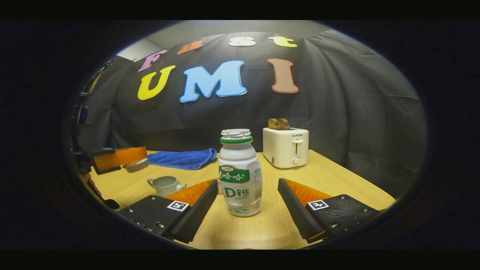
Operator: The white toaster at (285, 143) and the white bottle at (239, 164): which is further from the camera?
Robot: the white toaster
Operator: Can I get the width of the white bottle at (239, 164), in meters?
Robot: 0.056 meters
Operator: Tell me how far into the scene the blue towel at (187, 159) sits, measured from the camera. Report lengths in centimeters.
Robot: 47.7 centimeters
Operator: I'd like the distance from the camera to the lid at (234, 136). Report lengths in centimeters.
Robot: 13.8 centimeters
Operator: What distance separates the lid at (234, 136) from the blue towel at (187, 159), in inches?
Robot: 15.8 inches
